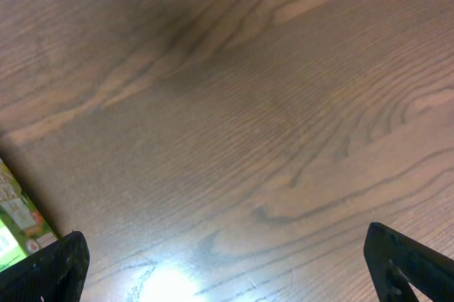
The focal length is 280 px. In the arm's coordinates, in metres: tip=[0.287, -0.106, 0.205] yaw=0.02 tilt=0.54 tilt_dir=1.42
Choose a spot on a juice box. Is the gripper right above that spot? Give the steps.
Juice box: pixel (1, 229)
Going straight down, the gripper lands at: (202, 201)
Offset right in the image ≈ -0.175 m
Offset up in the image ≈ -0.019 m
Image right, in the arm's axes = (cos(yaw), sin(yaw)) = (cos(0.02), sin(0.02)) = (1.000, 0.020)
Image up, in the arm's axes = (-sin(yaw), cos(yaw)) = (-0.020, 1.000)
Move = offset right × image right + offset up × image up = -0.175 × (1.000, 0.020) + (-0.019) × (-0.020, 1.000) = (-0.175, -0.022) m
Goal = tip + move = (0.287, -0.106) + (-0.175, -0.022) = (0.112, -0.128) m
Distance to move = √((-0.175)² + (-0.022)²) = 0.176 m
Lined up (within 0.02 m)? 0.176 ≥ 0.02, so no
